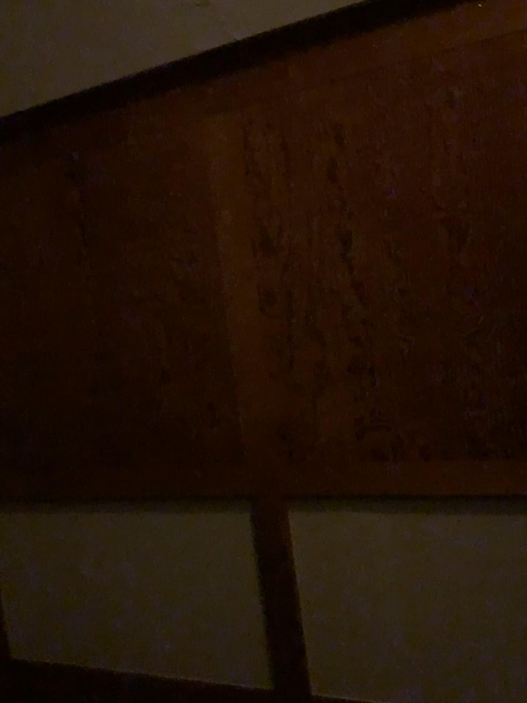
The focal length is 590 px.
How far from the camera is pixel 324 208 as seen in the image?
5.64ft

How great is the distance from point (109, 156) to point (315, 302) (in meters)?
0.86

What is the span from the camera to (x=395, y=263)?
166cm

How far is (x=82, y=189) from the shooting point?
2016 mm

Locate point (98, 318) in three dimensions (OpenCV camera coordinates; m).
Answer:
(-0.56, -0.09, 2.03)

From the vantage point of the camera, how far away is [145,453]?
202 centimetres

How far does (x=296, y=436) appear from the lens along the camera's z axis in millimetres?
1816

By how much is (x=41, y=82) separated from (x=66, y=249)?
1.95 feet

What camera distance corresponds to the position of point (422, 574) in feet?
5.69

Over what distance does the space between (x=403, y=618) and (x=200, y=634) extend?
724mm

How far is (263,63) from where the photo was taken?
1.74 metres

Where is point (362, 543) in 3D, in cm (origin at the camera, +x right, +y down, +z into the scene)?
(30, 61, 179)

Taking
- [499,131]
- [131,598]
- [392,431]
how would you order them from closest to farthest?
1. [499,131]
2. [392,431]
3. [131,598]

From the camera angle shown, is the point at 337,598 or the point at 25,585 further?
the point at 25,585

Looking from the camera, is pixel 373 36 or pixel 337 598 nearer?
pixel 373 36

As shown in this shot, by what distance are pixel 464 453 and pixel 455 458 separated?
1.1 inches

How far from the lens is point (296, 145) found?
68.1 inches

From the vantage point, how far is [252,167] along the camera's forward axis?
1.78 metres

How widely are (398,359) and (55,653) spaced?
5.81 ft

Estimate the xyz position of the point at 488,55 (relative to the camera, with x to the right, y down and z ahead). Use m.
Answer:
(0.59, -0.75, 1.53)

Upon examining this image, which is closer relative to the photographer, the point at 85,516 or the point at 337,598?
the point at 337,598

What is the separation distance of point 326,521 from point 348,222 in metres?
0.92

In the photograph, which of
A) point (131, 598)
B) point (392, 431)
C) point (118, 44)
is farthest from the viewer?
point (131, 598)
